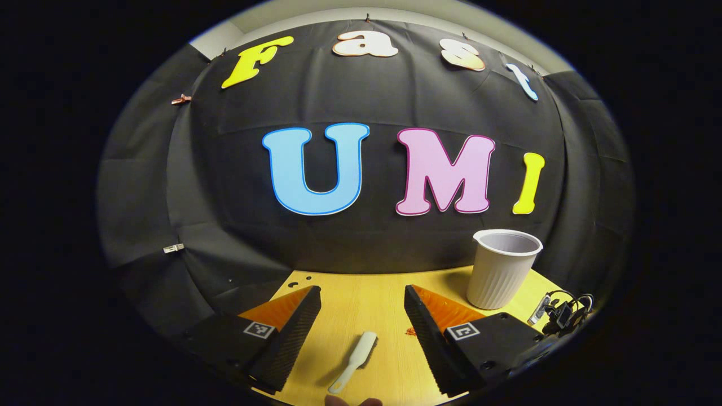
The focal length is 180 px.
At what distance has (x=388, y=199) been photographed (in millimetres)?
522

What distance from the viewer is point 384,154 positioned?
0.481 metres

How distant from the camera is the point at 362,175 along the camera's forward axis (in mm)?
496

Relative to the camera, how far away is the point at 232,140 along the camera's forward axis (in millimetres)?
452

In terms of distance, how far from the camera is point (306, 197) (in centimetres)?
50.5

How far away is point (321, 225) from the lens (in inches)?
21.73

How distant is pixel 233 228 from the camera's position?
56.6cm

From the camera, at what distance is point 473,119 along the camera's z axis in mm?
444

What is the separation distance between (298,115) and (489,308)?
88.4cm

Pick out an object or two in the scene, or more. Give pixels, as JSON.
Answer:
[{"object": "white plastic broom handle", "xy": [354, 361]}]

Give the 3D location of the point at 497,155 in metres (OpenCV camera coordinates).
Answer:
(0.471, -0.196, 0.470)

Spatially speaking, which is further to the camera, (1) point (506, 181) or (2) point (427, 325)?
(1) point (506, 181)

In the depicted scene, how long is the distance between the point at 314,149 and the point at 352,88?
0.244 metres

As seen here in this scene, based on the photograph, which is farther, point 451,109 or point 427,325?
point 451,109

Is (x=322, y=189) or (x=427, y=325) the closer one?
(x=427, y=325)

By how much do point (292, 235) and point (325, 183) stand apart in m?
0.237

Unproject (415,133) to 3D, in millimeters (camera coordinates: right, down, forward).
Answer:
(152, -229, 449)

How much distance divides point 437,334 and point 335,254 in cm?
55.9
